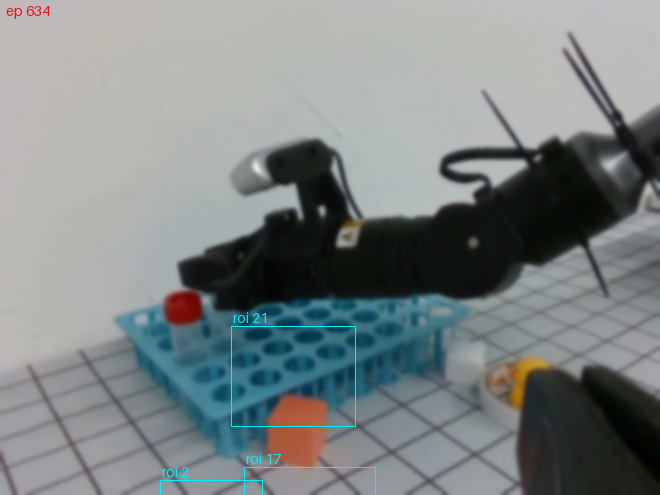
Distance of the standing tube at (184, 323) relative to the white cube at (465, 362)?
26.0 centimeters

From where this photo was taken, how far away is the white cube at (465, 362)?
58.6 centimeters

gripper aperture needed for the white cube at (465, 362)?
3.6 centimeters

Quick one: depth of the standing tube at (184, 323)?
49.7 centimeters

